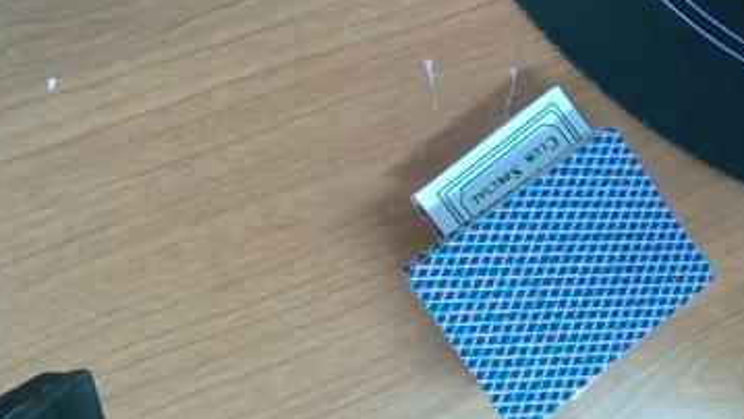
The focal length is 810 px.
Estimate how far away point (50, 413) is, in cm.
8.4
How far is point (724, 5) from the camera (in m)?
0.327
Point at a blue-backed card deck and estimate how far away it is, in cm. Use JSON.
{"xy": [556, 281], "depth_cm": 26.1}
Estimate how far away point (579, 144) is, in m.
0.276
